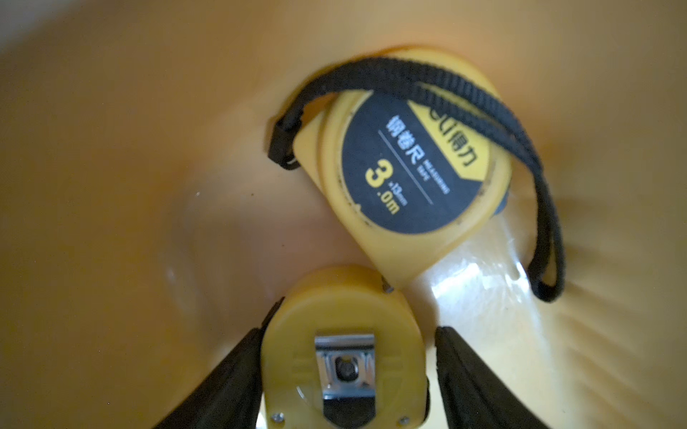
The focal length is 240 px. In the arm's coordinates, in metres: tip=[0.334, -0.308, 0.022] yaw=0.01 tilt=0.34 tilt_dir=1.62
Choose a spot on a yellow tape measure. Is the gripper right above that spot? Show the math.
Yellow tape measure: at (344, 349)
Going straight down, the gripper lands at: (347, 343)
Error right in the picture ~ -0.001 m
Error up in the picture ~ 0.009 m, after correcting for the viewing angle (in raw pixels, the point is below the landing spot)
Picture right, in the arm's axes = (cos(yaw), sin(yaw)) = (cos(0.01), sin(0.01)) = (1.000, 0.010)
Picture up, in the arm's axes = (-sin(yaw), cos(yaw)) = (-0.010, 1.000)
Move = error right * picture right + error up * picture up = -0.001 * (1.000, 0.010) + 0.009 * (-0.010, 1.000) = (-0.001, 0.009) m
Goal = tip + move = (0.334, -0.308) + (-0.001, 0.009) = (0.333, -0.299) m
Distance to move = sqrt((-0.001)**2 + 0.009**2) = 0.009 m
Lined up (within 0.02 m)? 0.009 < 0.02, so yes
